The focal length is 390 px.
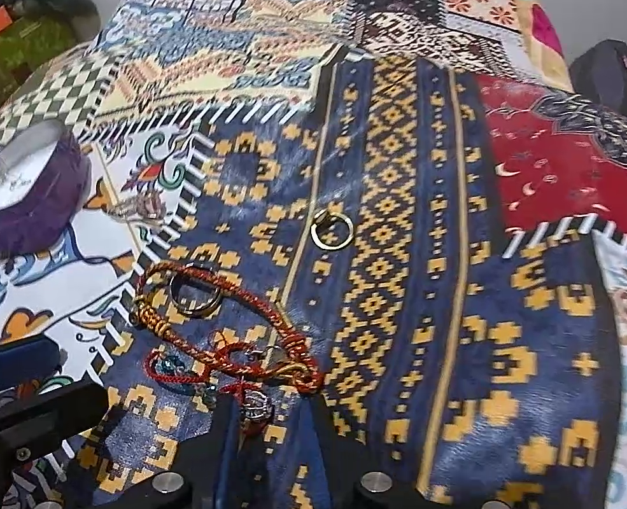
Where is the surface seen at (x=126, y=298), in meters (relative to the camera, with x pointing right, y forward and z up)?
(-0.080, 0.155, -0.017)

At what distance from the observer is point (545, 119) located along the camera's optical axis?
0.178 m

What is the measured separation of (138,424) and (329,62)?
228 mm

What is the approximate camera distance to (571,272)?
10.3 cm

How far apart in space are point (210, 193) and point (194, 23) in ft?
1.619

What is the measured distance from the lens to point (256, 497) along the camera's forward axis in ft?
0.334

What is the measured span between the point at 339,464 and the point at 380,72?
0.678ft

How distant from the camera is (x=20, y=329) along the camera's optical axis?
146 millimetres

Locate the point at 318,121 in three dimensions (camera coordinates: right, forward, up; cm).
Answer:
(0.4, 20.2, 7.1)

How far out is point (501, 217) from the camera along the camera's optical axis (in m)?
0.145

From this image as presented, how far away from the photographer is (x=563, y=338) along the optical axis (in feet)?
0.290

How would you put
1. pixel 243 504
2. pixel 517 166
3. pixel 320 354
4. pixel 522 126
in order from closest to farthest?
pixel 243 504, pixel 320 354, pixel 517 166, pixel 522 126

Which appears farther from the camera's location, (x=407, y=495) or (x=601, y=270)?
(x=601, y=270)

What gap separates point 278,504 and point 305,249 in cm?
10.5

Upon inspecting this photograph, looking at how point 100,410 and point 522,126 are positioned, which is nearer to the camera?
point 100,410

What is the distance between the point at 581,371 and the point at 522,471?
0.030 m

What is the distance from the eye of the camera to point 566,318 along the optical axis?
9.2 centimetres

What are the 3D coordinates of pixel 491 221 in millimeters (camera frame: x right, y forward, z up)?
(72, 147, 15)

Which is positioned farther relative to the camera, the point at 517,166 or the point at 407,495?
the point at 517,166

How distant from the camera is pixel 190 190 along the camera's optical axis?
19.8cm

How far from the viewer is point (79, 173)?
0.662 ft

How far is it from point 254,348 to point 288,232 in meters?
0.060

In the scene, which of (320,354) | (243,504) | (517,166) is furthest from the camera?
(517,166)
